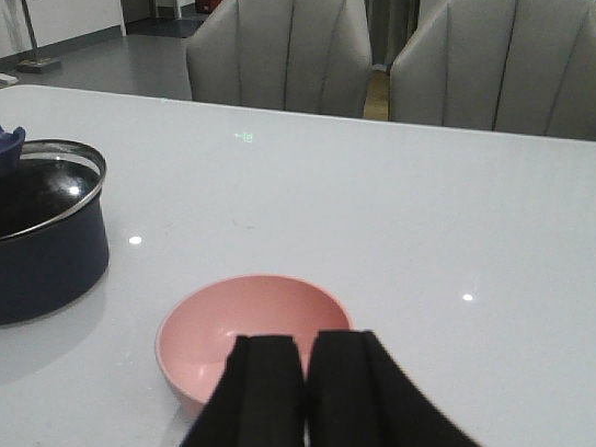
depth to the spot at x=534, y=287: 50.6 cm
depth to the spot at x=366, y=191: 67.8 cm
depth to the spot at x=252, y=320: 41.7 cm
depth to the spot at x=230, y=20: 136.1 cm
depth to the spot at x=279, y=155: 77.9 cm
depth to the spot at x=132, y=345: 43.6 cm
